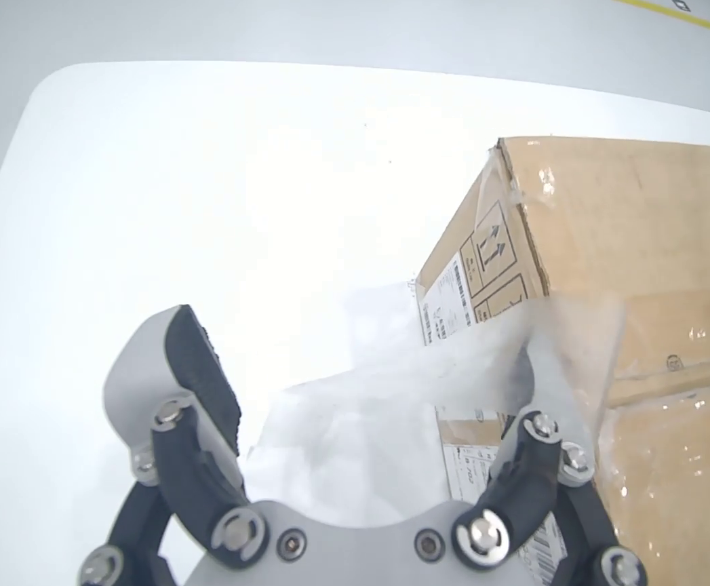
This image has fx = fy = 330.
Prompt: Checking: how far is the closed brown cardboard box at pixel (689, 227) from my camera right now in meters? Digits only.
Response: 0.150

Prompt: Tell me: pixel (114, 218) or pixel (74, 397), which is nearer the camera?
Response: pixel (74, 397)

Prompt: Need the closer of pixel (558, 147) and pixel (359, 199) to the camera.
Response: pixel (558, 147)

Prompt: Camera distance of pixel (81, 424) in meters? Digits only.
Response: 0.238

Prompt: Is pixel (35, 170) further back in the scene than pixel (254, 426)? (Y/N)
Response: Y

